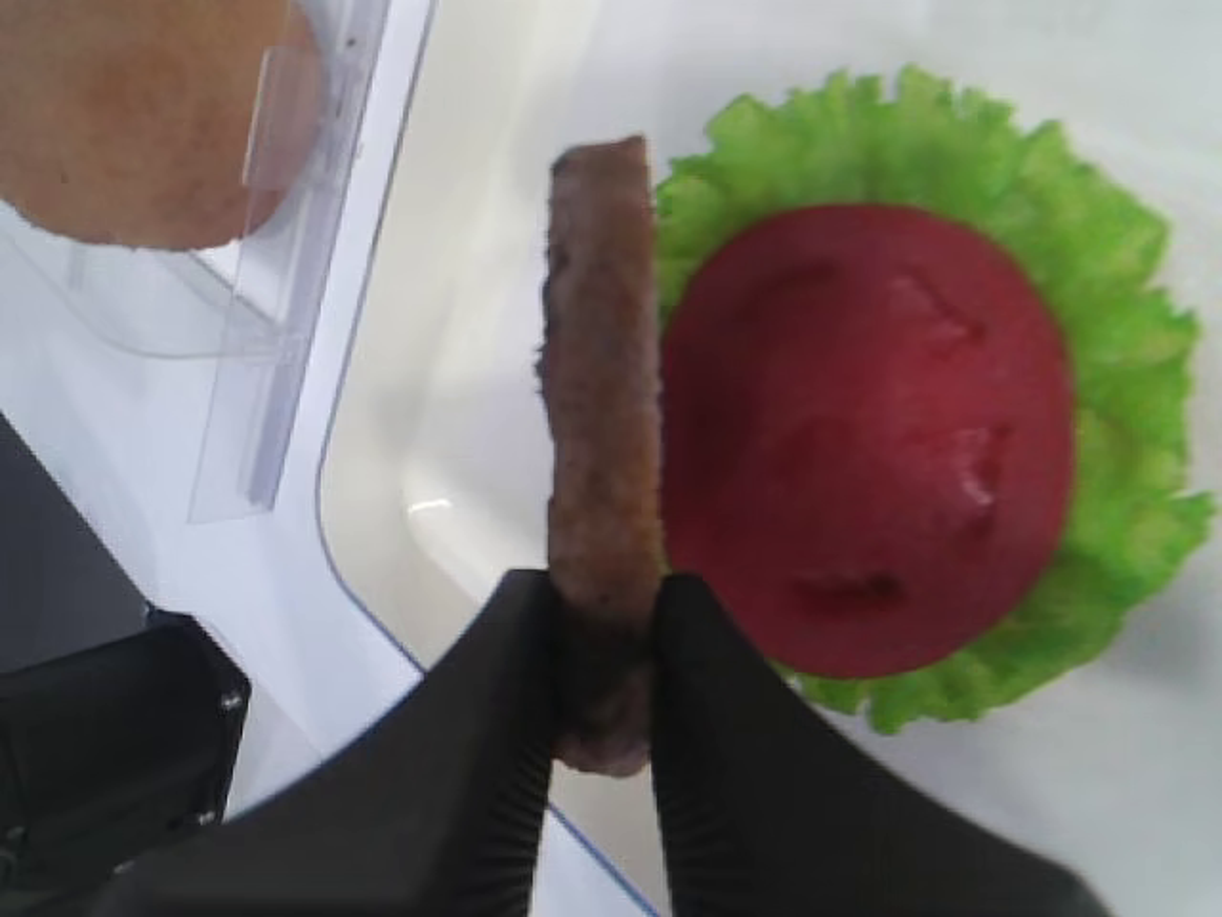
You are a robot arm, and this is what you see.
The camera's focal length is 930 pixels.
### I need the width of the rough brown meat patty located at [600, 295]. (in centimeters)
It measures about 1.2 cm.

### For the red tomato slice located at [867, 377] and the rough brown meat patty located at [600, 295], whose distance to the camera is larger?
the red tomato slice

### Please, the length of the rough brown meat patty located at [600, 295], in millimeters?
Estimated 78 mm.

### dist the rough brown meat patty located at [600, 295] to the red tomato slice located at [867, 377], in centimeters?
Approximately 6.4 cm.

